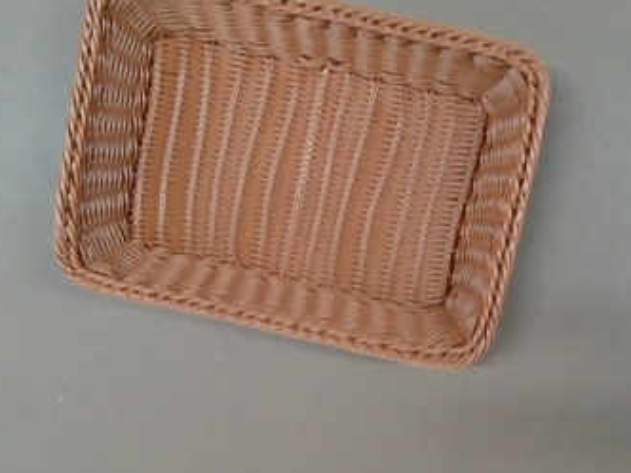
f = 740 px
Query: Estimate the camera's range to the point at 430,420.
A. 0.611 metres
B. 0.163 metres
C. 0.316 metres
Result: A
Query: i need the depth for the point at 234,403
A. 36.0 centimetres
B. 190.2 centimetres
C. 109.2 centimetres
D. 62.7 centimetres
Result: D
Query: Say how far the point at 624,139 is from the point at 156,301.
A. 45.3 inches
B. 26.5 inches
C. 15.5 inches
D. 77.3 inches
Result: C
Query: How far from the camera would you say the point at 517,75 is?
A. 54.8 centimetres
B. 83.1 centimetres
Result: A
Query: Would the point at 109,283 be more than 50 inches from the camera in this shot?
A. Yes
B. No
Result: B
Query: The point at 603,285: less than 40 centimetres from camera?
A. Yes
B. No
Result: B
